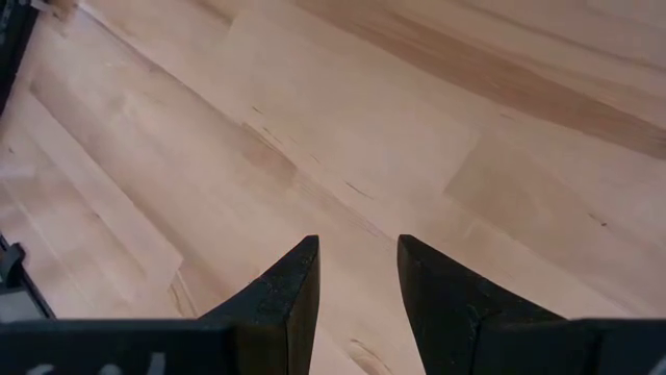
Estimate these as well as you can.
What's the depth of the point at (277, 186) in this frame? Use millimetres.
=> 284
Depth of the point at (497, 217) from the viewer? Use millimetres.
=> 213
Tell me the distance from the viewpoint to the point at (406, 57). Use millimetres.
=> 243
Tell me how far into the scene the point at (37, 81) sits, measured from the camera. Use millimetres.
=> 456
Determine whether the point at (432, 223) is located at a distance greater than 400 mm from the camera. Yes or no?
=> no
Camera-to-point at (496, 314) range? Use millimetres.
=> 59
